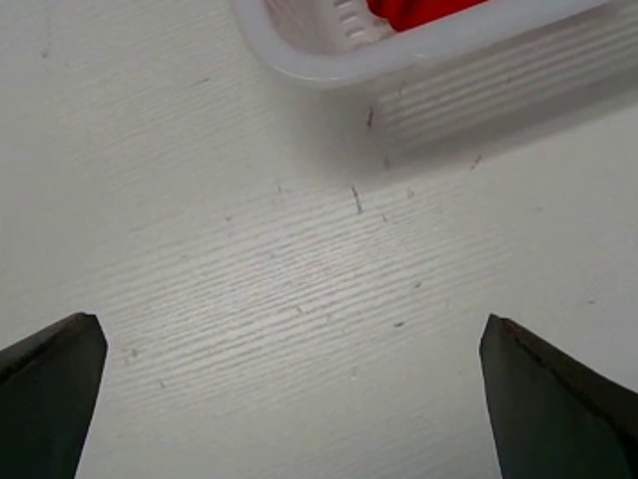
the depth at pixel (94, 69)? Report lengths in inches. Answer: about 16.0 inches
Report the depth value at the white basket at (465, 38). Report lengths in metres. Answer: about 0.275 metres
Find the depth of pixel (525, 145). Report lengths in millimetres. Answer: about 369 millimetres
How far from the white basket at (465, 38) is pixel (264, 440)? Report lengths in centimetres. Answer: about 21.4 centimetres
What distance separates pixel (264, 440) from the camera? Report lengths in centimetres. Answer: about 35.6 centimetres
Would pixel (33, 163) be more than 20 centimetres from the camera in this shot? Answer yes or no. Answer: yes
